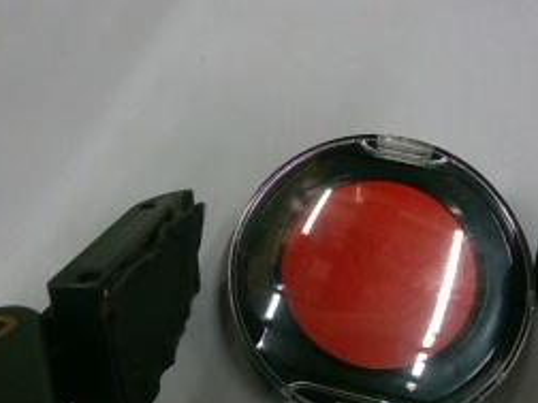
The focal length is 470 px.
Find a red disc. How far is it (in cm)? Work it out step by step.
Location: (378, 261)
Edge pixels: (282, 275), (475, 275)
Size in the image = 475 - 282 = 193 px
Physical size: about 3.9 cm
Distance from the camera = focal length * physical size / size in the image = 470 * 3.9 / 193 = 9.5 cm
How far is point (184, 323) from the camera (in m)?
0.09
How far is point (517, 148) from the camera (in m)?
0.12
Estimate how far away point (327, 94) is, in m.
0.12
